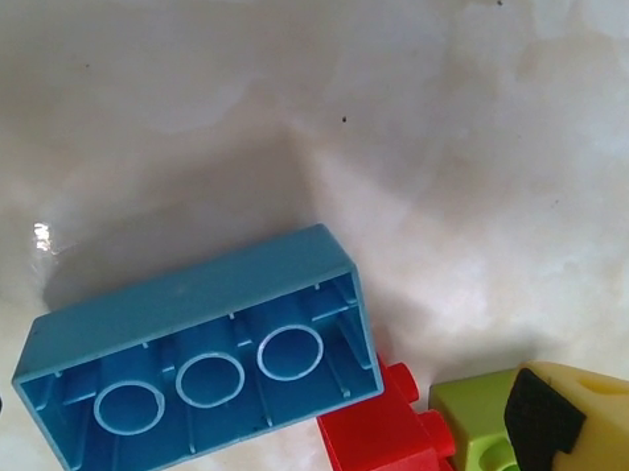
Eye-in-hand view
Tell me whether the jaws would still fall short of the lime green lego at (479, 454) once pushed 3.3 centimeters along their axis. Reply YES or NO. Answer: NO
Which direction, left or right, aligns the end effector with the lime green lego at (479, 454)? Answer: Right, judging by the image.
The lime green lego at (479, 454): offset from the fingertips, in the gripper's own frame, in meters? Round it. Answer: You'd move 0.06 meters to the right, 0.04 meters down and 0.02 meters forward.
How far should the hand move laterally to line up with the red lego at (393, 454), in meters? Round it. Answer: 0.03 meters to the right, roughly.
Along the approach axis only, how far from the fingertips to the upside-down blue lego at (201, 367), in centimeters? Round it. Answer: Roughly 1 centimeter.
